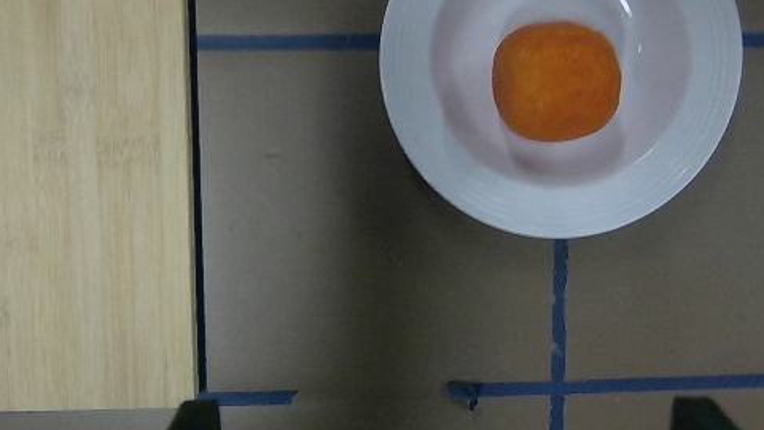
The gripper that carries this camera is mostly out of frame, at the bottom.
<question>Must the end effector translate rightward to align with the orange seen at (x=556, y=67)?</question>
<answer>yes</answer>
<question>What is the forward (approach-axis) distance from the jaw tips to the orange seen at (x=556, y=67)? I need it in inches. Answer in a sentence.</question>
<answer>The axial distance from the jaws to the orange seen at (x=556, y=67) is 10.1 in.</answer>
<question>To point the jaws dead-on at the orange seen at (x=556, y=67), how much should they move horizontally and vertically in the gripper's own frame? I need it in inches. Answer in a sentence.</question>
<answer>Aligning the claw with the orange seen at (x=556, y=67) in gripper coordinates takes 3.3 in right and 3.1 in up.</answer>
